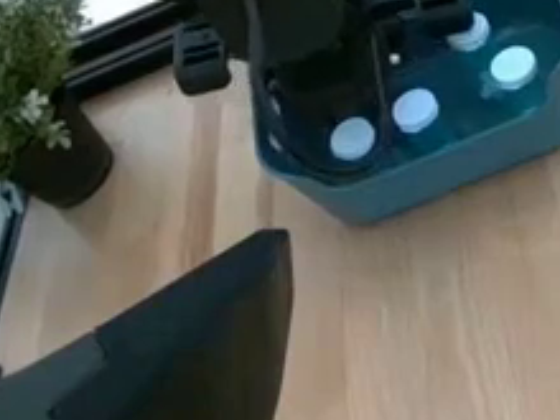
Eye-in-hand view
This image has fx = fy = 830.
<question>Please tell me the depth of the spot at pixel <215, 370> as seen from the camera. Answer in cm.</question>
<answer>About 8.2 cm.</answer>
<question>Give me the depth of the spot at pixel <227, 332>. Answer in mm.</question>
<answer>About 84 mm.</answer>
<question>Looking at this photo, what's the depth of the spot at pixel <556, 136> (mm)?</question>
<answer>About 460 mm.</answer>
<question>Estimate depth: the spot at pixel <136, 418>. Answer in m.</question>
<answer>About 0.067 m.</answer>
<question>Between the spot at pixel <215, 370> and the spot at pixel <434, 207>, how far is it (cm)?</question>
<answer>About 43.4 cm.</answer>
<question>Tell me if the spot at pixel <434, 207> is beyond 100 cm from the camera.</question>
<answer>Nope.</answer>
